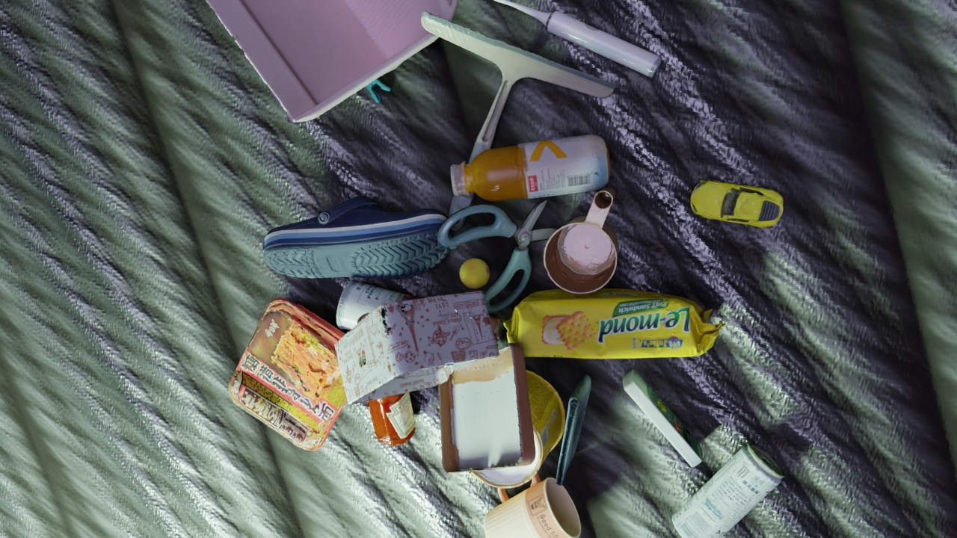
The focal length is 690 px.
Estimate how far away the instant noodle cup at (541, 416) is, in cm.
89.8
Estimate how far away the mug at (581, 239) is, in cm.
82.7
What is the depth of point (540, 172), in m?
0.798
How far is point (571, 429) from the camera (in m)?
0.873
